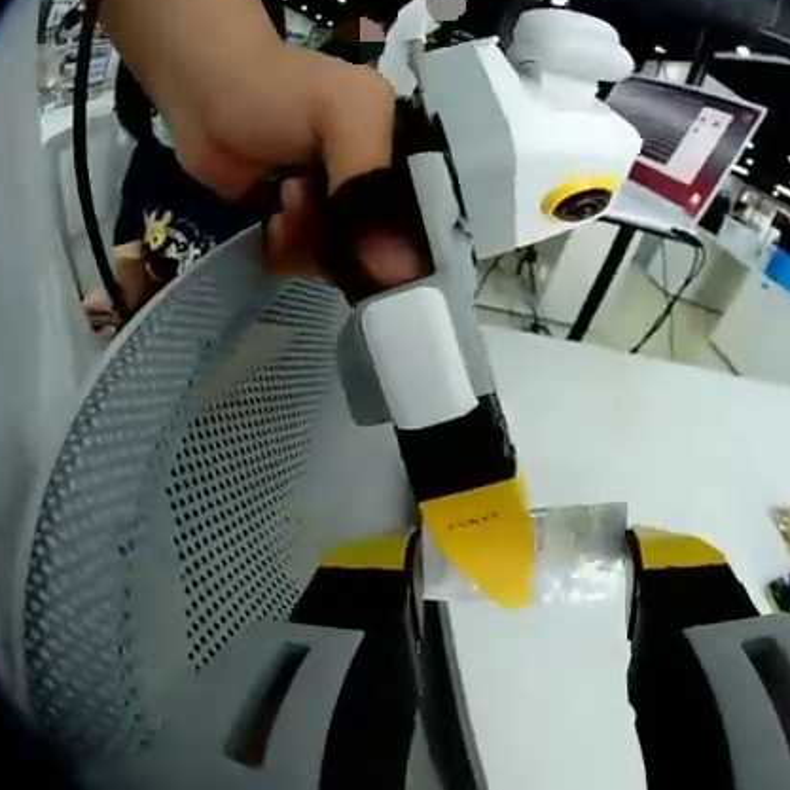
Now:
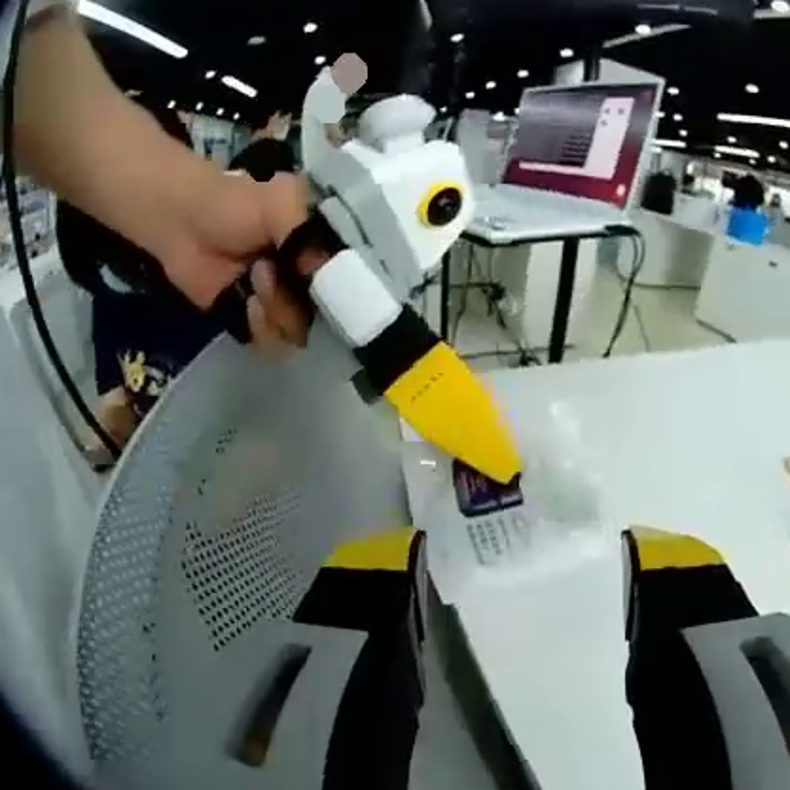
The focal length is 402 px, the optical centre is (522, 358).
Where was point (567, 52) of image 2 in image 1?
[661, 48]
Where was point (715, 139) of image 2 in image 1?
[778, 178]
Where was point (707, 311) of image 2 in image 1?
[722, 338]
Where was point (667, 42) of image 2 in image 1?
[766, 71]
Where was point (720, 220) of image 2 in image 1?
[761, 256]
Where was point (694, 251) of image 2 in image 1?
[726, 276]
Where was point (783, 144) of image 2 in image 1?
out of view
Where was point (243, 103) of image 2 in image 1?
[329, 5]
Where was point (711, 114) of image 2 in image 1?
[783, 153]
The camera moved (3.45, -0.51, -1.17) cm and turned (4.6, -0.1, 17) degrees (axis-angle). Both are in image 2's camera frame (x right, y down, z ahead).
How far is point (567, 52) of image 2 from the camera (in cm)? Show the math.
Same point in image 1: (661, 48)
Lens distortion: too large to triangulate
Estimated depth ≈ 377.6 cm
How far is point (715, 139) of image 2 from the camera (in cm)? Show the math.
Same point in image 1: (778, 178)
Lens distortion: too large to triangulate
Estimated depth ≈ 471.3 cm
